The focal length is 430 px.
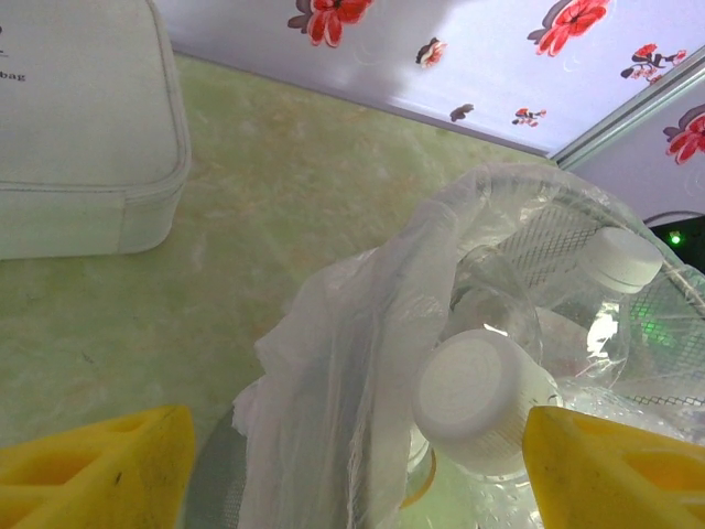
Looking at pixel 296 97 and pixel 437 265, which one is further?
pixel 296 97

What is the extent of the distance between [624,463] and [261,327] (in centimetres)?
35.9

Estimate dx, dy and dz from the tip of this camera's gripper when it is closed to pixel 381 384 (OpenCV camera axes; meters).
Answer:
(0.006, -0.001, 0.010)

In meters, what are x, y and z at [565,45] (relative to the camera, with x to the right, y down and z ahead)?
(0.313, -0.321, 0.630)

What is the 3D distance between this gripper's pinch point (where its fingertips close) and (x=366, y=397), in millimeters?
8

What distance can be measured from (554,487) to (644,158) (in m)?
0.890

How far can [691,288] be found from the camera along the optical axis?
0.229 m

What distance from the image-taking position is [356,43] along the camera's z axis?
1.822ft

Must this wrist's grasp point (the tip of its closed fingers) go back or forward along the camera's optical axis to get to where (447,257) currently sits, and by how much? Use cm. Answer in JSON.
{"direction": "forward", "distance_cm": 3.5}

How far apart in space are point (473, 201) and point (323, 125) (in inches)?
17.52

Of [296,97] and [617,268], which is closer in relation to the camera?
[617,268]

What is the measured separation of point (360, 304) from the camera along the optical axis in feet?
0.385

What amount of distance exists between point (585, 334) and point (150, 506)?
20.9 centimetres

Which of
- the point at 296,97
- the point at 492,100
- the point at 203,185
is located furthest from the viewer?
the point at 492,100

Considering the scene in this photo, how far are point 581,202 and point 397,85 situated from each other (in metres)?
0.492

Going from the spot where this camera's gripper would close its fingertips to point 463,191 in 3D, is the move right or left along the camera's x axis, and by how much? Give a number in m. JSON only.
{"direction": "right", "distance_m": 0.038}

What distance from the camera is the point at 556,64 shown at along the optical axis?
2.166 ft

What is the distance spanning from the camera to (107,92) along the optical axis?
31.9 centimetres

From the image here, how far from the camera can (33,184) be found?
27.0cm

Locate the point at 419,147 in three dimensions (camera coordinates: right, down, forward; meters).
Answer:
(0.100, -0.176, 0.651)

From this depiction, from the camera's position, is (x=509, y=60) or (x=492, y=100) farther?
(x=492, y=100)

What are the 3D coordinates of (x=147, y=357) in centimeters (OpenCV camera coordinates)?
(-16.3, 7.4, 34.1)

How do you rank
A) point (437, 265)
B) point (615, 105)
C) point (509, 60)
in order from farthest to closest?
point (615, 105) → point (509, 60) → point (437, 265)

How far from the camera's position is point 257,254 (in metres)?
0.432

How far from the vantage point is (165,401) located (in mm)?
335

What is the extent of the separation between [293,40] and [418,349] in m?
0.524

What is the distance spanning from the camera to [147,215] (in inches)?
12.82
